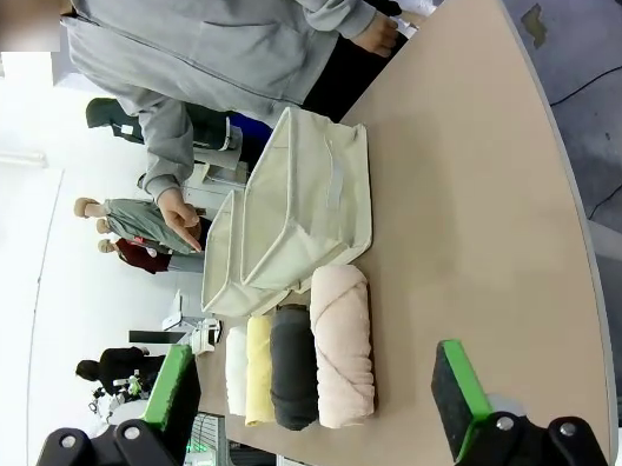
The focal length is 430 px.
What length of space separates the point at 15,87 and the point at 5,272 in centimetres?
213.4

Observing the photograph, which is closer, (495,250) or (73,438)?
(73,438)

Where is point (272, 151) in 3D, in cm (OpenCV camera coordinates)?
(-6.6, -14.1, 72.5)

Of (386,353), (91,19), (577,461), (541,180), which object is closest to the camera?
(577,461)

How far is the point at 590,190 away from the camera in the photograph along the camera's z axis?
111.1 cm

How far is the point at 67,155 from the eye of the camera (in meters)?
4.87

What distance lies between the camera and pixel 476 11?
0.45 metres

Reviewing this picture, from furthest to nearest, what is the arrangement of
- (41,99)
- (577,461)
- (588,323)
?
1. (41,99)
2. (588,323)
3. (577,461)

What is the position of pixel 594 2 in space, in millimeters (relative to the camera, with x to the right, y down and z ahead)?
(986, -820, 1106)

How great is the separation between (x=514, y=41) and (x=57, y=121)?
5330 millimetres

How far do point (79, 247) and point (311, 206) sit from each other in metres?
5.06

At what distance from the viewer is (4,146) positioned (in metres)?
4.45

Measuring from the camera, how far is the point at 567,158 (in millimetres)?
331

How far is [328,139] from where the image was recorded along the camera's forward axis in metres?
0.64

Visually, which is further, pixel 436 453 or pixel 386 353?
pixel 386 353

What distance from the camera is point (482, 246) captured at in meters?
0.41

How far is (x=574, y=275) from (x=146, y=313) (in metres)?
5.01

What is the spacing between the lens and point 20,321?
3965 mm

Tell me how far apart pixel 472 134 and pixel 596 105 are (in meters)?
1.04

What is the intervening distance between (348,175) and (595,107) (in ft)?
3.40

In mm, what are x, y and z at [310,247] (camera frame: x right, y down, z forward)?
(-1, 20, 590)

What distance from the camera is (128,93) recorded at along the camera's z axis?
84.0 cm
